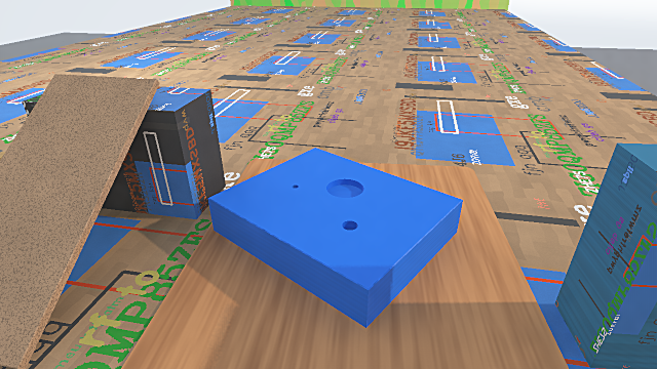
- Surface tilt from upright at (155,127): 0°
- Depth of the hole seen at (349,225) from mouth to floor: 6 millimeters
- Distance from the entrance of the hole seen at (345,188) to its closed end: 5 millimeters
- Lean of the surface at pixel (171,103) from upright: 90°
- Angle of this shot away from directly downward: 60°
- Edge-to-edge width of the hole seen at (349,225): 10 millimeters
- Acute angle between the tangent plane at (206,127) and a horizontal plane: 90°
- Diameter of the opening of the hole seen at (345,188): 26 millimeters
